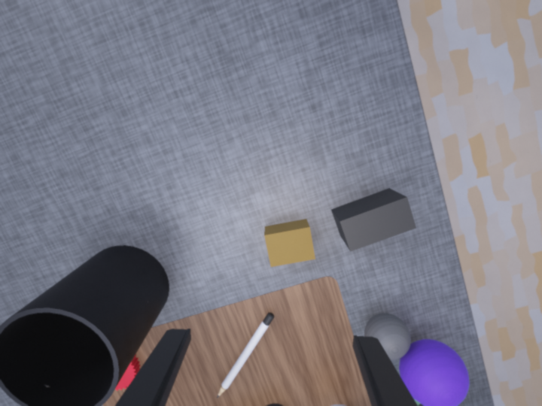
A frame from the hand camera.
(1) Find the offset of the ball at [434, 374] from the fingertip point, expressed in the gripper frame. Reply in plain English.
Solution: The move is 13.3 cm right, 13.5 cm down and 13.1 cm forward.
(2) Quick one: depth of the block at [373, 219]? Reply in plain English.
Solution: That's 25.1 cm.
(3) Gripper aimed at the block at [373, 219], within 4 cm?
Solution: no
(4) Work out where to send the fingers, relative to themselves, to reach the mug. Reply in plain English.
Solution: It needs 16.3 cm left, 10.7 cm down and 12.0 cm forward.
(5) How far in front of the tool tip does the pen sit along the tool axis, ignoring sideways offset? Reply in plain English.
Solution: About 16.7 cm along the axis.
